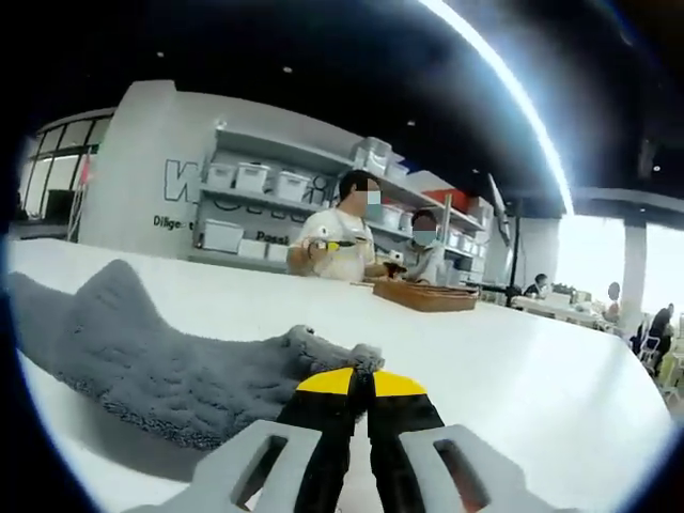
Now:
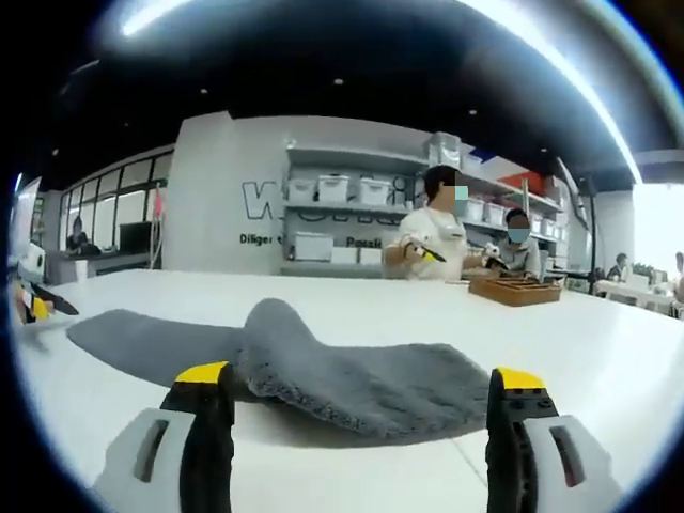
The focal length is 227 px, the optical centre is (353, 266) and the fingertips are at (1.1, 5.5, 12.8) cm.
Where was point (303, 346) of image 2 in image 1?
[134, 321]
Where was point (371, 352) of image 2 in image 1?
[221, 344]
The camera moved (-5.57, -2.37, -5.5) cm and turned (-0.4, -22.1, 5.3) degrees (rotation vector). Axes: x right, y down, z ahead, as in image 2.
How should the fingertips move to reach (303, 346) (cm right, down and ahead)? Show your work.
Match in image 1: (134, 321)
Lens distortion: too large to triangulate
Depth ≈ 24.4 cm
Right of the camera ≈ -5.7 cm
Down from the camera ≈ 9.2 cm
From the fingertips = (right, down, depth) - fingertips = (-5.7, 9.2, 24.4) - (1.1, 5.5, 12.8) = (-6.8, 3.7, 11.6) cm
Would the fingertips close on that exact spot? no
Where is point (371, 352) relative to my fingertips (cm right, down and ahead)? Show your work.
Match in image 1: (221, 344)
Lens distortion: too large to triangulate
Depth ≈ 29.1 cm
Right of the camera ≈ 2.4 cm
Down from the camera ≈ 11.6 cm
From the fingertips = (right, down, depth) - fingertips = (2.4, 11.6, 29.1) - (1.1, 5.5, 12.8) = (1.3, 6.1, 16.3) cm
Would the fingertips close on that exact spot? no
